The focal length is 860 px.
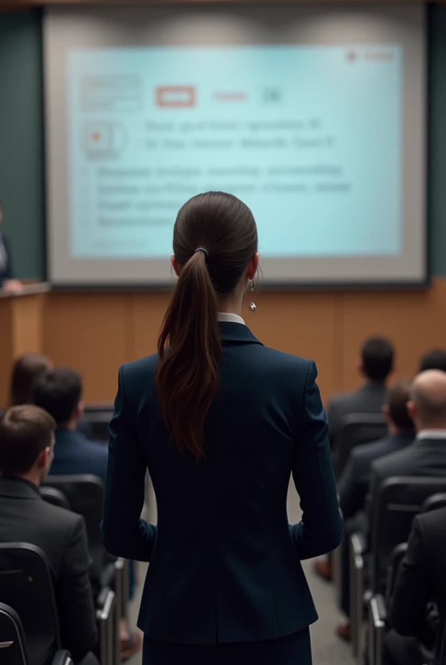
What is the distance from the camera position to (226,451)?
1386mm

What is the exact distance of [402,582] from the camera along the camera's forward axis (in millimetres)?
1969

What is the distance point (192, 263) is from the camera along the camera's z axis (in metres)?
1.35

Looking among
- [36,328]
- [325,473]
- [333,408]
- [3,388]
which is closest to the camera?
[325,473]

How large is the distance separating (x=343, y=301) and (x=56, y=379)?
4.37 metres

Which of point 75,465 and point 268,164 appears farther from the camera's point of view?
point 268,164

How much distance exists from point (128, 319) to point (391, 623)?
5.24 metres

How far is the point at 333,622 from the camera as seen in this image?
354 centimetres

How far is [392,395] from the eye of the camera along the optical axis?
3140 millimetres

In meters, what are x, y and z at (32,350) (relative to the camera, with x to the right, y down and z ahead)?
(-1.44, 0.13, 6.50)

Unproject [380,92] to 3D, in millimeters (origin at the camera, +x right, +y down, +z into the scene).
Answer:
(1261, -1912, 6882)

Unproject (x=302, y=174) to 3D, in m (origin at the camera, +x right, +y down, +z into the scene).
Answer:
(0.64, -1.27, 6.95)

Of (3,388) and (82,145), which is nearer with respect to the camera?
(3,388)

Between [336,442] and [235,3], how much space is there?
428cm

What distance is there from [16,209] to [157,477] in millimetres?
6181

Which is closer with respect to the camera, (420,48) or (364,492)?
(364,492)

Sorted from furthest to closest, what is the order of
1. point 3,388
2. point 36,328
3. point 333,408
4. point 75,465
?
1. point 36,328
2. point 3,388
3. point 333,408
4. point 75,465

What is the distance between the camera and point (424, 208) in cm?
696

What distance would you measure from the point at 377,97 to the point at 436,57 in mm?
602

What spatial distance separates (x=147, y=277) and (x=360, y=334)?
5.96ft

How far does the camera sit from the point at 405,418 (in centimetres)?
315

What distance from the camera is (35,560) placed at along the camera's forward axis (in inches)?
73.7

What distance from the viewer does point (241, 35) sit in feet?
22.5
